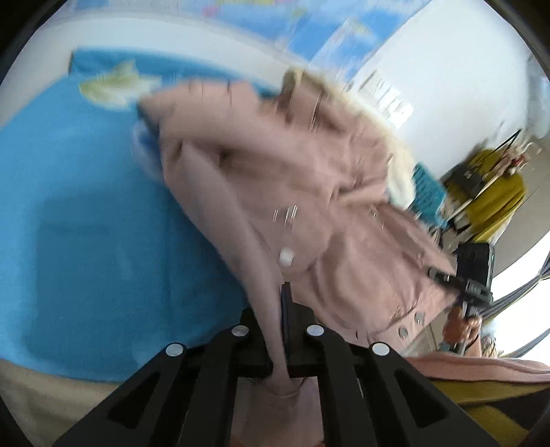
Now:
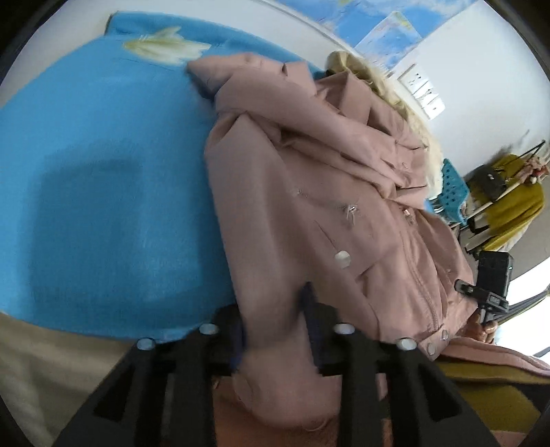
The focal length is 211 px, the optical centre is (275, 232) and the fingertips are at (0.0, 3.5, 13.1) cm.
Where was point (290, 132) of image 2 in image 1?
[229, 150]
